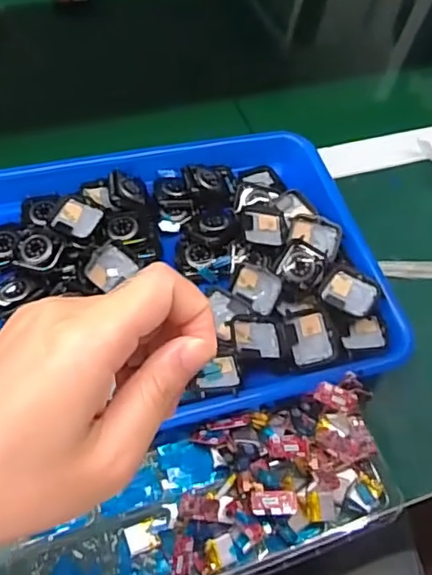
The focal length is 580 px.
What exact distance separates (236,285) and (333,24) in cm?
155.0

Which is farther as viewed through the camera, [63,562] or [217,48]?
[217,48]

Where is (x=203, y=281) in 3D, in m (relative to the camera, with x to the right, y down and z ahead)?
(-0.010, -0.005, 0.462)

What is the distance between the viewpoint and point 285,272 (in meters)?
0.46

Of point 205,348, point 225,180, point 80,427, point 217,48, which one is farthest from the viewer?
point 217,48

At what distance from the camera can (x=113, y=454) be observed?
19.4cm

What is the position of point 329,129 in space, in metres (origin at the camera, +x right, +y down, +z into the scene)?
(0.241, -0.338, 1.242)

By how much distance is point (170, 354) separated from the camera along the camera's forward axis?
0.686 ft

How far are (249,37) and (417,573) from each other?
173.2 centimetres

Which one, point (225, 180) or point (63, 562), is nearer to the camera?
point (63, 562)

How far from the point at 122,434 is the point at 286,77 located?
195.1 cm

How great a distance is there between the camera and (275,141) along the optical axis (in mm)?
533

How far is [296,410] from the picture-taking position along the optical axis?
425mm

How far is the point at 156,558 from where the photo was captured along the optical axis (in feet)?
1.25

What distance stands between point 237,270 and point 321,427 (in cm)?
13.5

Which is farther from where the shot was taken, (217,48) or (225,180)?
(217,48)

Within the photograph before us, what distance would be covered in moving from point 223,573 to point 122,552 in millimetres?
67

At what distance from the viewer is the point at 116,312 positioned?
7.54 inches

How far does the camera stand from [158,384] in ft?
0.67

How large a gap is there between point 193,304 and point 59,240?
25.6 cm

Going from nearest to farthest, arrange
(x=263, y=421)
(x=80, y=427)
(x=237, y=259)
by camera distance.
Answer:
(x=80, y=427)
(x=263, y=421)
(x=237, y=259)

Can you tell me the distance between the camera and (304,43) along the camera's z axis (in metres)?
1.85

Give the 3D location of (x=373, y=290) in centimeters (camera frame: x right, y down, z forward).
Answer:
(12.0, 0.2, 44.8)
